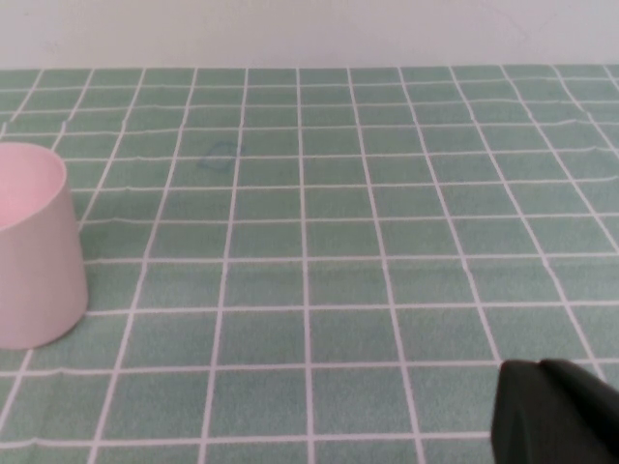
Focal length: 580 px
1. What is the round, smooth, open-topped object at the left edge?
It is a pink cup.
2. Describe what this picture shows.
A pink cup stands at the left of a green surface marked with a grid of pale lines, with a dark gripper part at the lower right corner.
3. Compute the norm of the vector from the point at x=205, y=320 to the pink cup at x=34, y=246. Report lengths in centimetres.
My estimate is 10.2cm.
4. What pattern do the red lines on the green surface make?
The lines are pale pink or whitish rather than red, and they form a grid.
